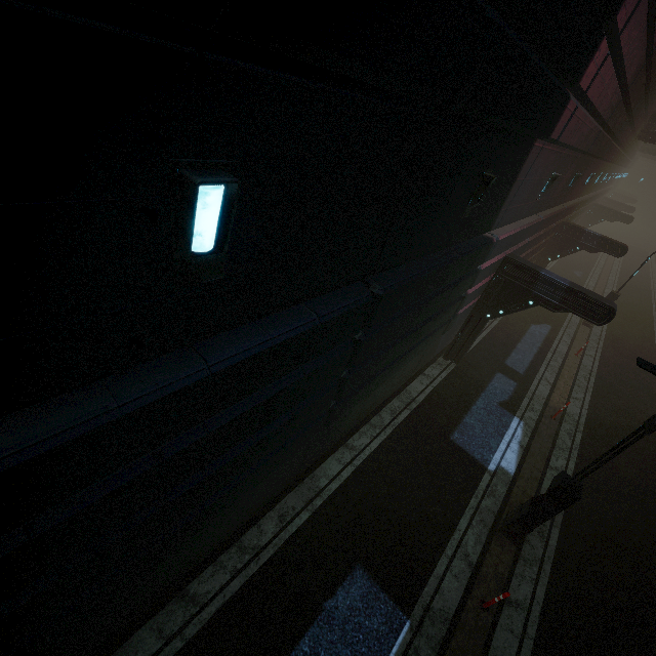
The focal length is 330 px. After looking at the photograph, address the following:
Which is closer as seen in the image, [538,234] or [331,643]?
[331,643]

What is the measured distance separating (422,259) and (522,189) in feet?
15.3

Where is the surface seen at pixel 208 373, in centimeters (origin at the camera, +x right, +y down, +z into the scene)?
(-110, 42, 302)

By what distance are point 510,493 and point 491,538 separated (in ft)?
5.83

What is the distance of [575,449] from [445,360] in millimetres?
5412

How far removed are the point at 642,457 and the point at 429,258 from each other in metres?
13.1

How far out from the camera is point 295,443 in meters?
6.06

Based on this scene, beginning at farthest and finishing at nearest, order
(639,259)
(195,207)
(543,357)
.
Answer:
(639,259)
(543,357)
(195,207)

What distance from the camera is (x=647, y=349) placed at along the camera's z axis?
66.3 feet

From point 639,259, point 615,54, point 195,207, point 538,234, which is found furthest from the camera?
point 639,259

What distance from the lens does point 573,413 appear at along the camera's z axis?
13.4 meters

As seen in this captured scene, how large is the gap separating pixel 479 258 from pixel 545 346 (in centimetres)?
1179

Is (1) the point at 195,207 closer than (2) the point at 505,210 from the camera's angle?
Yes

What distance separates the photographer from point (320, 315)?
13.4 ft

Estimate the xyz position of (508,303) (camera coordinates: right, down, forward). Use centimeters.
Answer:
(652, -87, 1181)

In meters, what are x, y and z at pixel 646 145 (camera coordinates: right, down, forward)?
(35.63, -20.48, 36.72)

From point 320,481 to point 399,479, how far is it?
7.52 feet

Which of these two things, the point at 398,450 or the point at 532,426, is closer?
the point at 398,450

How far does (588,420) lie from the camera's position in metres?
13.3

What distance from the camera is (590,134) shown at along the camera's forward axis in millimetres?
10289

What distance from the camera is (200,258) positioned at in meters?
2.38

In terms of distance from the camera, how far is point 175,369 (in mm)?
2869

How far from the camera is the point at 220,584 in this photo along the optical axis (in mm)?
6469
